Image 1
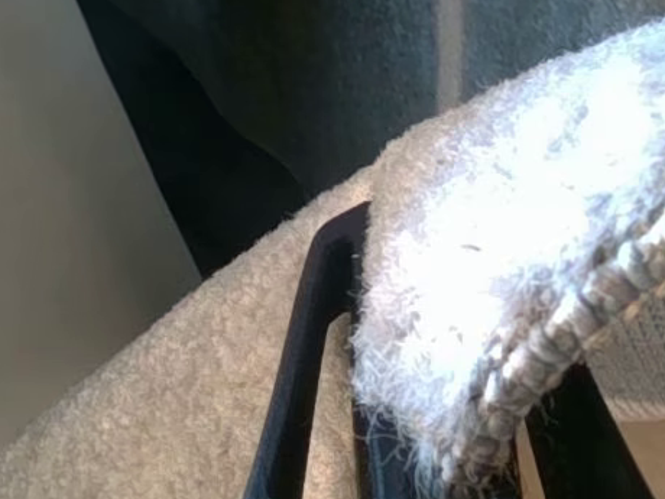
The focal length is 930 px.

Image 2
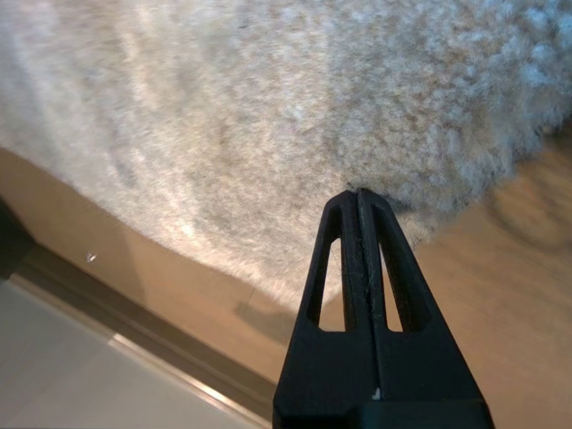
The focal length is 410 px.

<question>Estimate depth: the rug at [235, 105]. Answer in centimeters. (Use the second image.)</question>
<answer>15.6</answer>
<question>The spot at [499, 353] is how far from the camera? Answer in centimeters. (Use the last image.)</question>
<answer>21.9</answer>
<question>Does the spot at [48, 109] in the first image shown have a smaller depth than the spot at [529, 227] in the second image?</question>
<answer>no</answer>
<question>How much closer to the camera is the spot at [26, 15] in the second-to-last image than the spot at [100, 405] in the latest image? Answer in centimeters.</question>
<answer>37.4</answer>
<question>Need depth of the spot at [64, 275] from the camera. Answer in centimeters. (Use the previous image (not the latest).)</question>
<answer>27.8</answer>
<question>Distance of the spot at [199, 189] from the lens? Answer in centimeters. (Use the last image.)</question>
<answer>21.4</answer>
